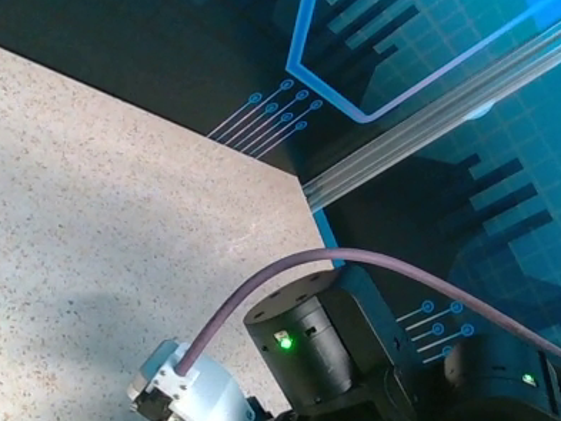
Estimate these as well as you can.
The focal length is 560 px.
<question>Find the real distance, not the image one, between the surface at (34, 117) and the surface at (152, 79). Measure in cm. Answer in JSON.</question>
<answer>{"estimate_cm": 15.6}</answer>
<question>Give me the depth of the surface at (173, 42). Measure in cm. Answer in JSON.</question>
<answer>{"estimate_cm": 58.4}</answer>
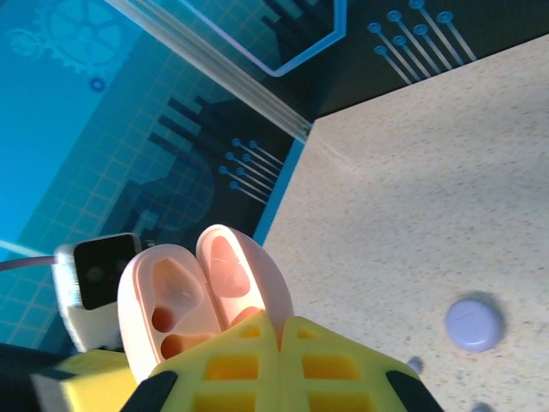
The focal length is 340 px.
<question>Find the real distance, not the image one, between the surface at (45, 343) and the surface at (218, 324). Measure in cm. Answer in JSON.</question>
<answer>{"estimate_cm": 66.8}</answer>
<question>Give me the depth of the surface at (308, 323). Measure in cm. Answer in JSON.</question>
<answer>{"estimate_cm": 8.4}</answer>
